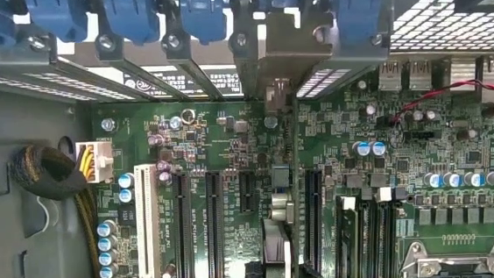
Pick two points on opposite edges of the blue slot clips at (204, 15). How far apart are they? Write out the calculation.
Real span ≈ 1.2 cm
Opposite edges: (179, 15), (225, 15)
Span in the image = 225 − 179 = 46 px
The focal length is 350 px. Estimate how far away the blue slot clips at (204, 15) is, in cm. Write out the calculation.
Distance = focal length × real span / span in the image = 350 × 1.2 / 46 = 9.1 cm
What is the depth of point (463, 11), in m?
0.089
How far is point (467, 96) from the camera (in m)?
0.196
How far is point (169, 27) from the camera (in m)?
0.099
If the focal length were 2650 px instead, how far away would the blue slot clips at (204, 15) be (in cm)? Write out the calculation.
Distance = focal length × real span / span in the image = 2650 × 1.2 / 46 = 69.1 cm
